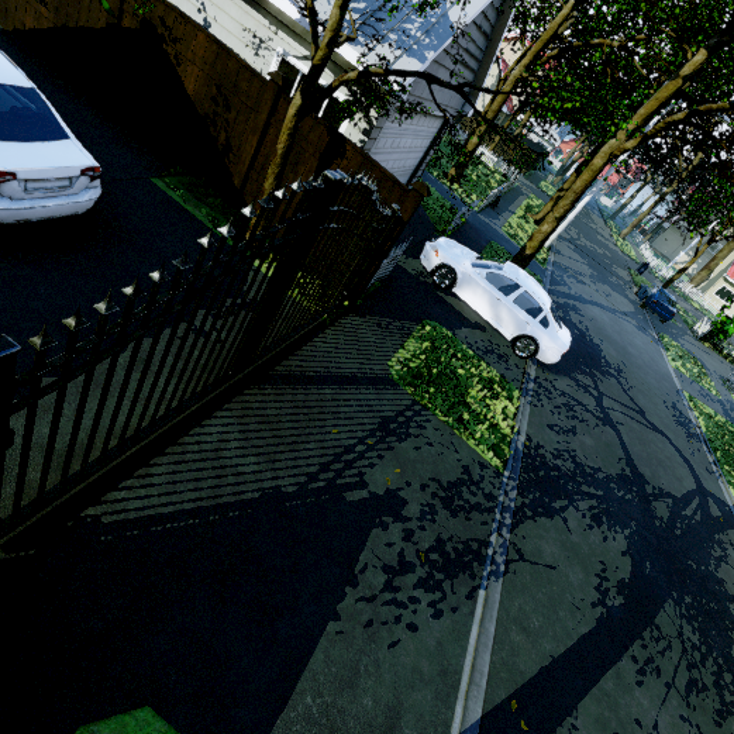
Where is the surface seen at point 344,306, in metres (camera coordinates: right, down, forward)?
(-0.42, -1.17, 8.68)

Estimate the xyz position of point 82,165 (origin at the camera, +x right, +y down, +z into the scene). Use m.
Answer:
(-3.47, -2.47, 5.62)

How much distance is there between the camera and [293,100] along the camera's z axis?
6769mm

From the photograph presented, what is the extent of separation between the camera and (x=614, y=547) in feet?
26.0

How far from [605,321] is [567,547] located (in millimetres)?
14686

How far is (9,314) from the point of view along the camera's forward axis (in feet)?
16.0

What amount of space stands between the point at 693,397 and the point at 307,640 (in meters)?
19.5

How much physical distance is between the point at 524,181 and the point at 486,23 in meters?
34.1

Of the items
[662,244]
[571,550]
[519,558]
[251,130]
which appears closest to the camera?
[519,558]

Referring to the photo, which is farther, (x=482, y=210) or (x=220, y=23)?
(x=482, y=210)

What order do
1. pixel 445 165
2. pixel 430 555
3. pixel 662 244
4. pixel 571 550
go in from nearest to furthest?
1. pixel 430 555
2. pixel 571 550
3. pixel 445 165
4. pixel 662 244

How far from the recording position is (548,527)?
736 centimetres

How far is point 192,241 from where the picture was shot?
24.4ft

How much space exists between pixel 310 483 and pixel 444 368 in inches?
176

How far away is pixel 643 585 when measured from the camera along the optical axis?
298 inches

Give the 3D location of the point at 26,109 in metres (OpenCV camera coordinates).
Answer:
(-4.11, -3.12, 5.55)

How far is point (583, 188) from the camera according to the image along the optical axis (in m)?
13.6

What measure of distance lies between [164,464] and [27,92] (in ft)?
25.0

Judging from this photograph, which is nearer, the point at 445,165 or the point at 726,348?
the point at 445,165

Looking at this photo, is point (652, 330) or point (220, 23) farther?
point (652, 330)

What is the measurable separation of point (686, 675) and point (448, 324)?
24.2 ft

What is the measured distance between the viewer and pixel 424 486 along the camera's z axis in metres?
6.46

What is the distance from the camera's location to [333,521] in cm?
526
